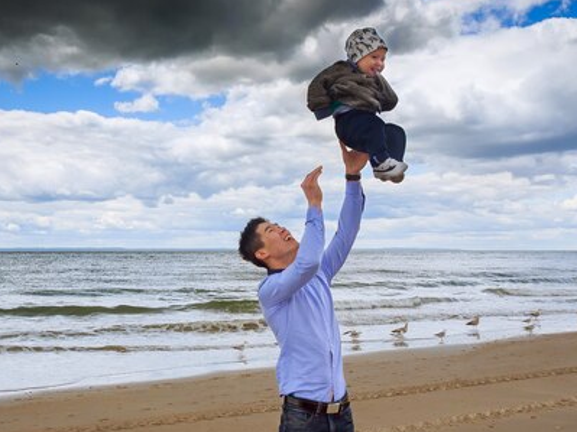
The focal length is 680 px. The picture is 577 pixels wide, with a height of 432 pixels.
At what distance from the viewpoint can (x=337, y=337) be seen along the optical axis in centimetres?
286

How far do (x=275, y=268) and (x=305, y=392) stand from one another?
505 millimetres

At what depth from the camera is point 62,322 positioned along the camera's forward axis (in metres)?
20.8

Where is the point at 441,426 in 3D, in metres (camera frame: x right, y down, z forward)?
(1.60, 2.22, 7.31)

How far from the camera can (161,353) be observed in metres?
14.1

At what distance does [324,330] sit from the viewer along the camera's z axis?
8.99 feet

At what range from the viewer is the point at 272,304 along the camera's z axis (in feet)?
8.89

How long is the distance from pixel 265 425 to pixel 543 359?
22.1 ft

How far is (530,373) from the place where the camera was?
35.2 feet

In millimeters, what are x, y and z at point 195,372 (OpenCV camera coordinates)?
(-1582, 2671, 11553)

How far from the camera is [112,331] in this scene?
18.1m

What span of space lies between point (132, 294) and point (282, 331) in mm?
31635

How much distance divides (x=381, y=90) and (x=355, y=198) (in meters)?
0.50

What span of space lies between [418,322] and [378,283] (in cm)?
1920

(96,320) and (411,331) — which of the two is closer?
(411,331)

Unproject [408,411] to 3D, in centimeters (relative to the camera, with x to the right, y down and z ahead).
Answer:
(140, 230, 815)

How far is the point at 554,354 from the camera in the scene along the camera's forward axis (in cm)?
1292

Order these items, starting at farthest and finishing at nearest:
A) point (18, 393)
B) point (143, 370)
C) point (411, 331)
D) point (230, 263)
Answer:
point (230, 263) > point (411, 331) > point (143, 370) > point (18, 393)

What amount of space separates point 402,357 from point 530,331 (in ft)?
20.4

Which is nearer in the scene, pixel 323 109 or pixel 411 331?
pixel 323 109

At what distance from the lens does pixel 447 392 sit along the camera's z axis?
30.5 feet

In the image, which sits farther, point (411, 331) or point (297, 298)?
point (411, 331)

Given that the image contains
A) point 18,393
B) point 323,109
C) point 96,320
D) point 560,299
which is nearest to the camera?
point 323,109
